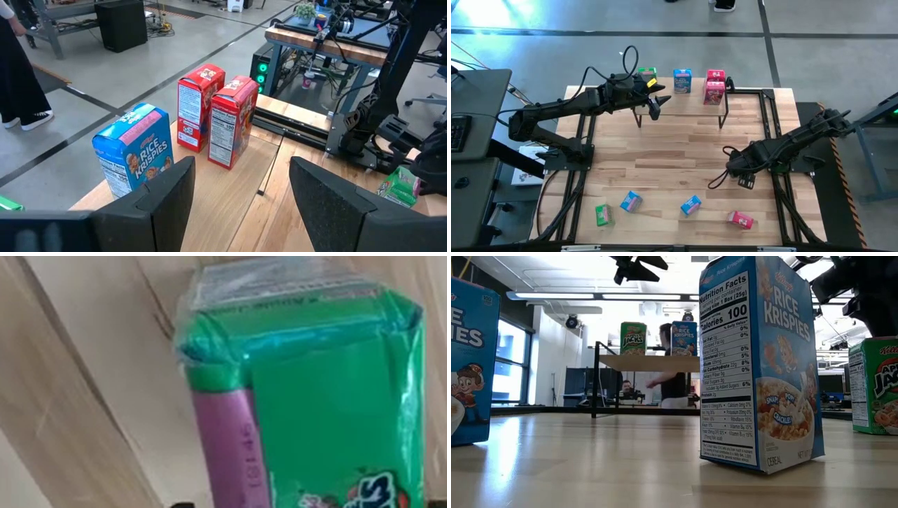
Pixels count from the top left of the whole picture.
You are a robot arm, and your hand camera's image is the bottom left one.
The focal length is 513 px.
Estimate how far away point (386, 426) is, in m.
0.087
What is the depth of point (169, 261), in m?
0.189
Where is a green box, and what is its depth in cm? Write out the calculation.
Position in the image: (306, 472)
Opposite edges: (208, 474), (423, 433)
Size in the image = sqrt((423 - 208)**2 + (474 - 433)**2) = 219 px
Real size ~ 3.8 cm
Distance = focal length * real size / size in the image = 513 * 3.8 / 219 = 8.9 cm
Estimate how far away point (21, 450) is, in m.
0.213
